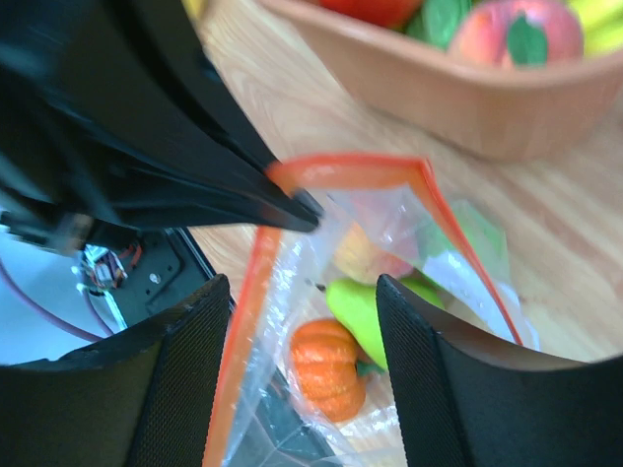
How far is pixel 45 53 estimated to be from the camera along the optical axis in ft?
0.207

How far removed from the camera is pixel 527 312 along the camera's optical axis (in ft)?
0.979

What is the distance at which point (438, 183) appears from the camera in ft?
1.136

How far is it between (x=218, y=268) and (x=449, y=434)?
0.372m

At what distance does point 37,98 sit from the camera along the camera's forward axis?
0.073 meters

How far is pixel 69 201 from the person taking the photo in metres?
0.128

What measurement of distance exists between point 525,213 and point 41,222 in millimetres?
326

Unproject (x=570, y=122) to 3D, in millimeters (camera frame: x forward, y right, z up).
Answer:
(238, 162, 69)

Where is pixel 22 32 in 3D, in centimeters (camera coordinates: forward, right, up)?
(6.3, -4.9, 3.4)

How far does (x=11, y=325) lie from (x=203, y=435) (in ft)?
1.962

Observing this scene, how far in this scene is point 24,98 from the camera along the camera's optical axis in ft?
0.239

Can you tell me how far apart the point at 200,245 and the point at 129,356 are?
380mm

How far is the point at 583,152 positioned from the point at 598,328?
0.137 metres

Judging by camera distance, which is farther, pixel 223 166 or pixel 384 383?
pixel 384 383

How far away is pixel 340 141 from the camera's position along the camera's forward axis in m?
0.394

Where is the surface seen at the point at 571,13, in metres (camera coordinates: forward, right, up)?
(0.211, 0.144, 0.122)

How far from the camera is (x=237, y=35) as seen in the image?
48.2 centimetres

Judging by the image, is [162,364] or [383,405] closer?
[162,364]

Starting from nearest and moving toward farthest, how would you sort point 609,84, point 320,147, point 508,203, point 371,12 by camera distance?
point 609,84 < point 371,12 < point 508,203 < point 320,147

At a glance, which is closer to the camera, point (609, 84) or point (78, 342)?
point (609, 84)

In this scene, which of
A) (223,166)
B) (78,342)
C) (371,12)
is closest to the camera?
(223,166)

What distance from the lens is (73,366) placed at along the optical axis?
6.0 centimetres

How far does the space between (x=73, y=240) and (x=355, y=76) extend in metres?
0.236
